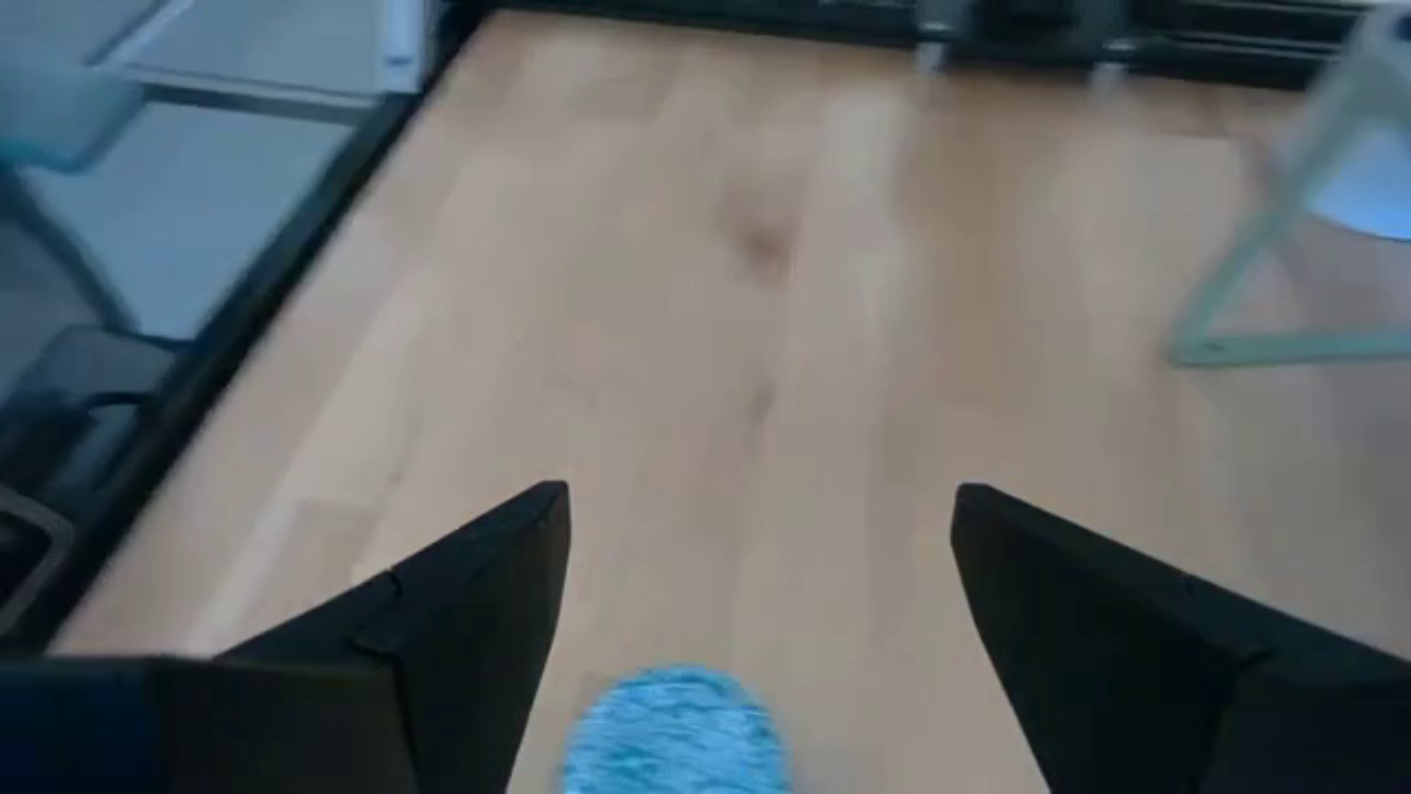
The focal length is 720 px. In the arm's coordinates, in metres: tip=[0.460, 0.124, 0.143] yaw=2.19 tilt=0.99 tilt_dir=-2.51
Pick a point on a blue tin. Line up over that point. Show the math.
Blue tin: pixel (671, 742)
Where the gripper would land: (746, 698)
Gap right in the image ≈ -0.021 m
Gap up in the image ≈ -0.012 m
Image right, in the arm's axes = (cos(yaw), sin(yaw)) = (cos(2.19), sin(2.19)) = (-0.580, 0.814)
Image up, in the arm's axes = (-sin(yaw), cos(yaw)) = (-0.814, -0.580)
Move = gap right × image right + gap up × image up = -0.021 × (-0.580, 0.814) + (-0.012) × (-0.814, -0.580) = (0.022, -0.010) m
New position = tip + move = (0.460, 0.124) + (0.022, -0.010) = (0.482, 0.114) m
Distance to move = √(0.022² + (-0.010)²) = 0.024 m
Lined up to begin with (within 0.02 m)? 0.024 ≥ 0.02, so no
